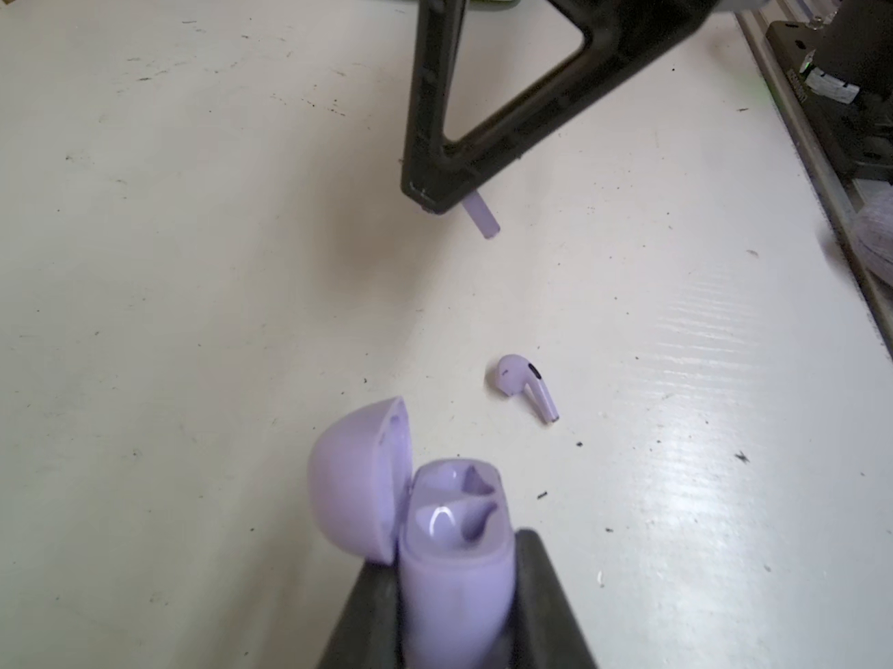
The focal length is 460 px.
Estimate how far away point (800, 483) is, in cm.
17.9
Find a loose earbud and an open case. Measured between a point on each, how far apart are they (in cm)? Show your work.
Loose earbud: at (517, 380), depth: about 19.6 cm
Open case: at (457, 625), depth: about 7.1 cm
Difference across the image: about 2.8 cm
Depth difference = 19.6 - 7.1 = 12.5 cm
Straight-line distance = sqrt(difference across the image^2 + depth difference^2) = sqrt(2.8^2 + 12.5^2) = 12.8 cm
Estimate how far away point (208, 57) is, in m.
0.388
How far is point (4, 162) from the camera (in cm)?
30.2
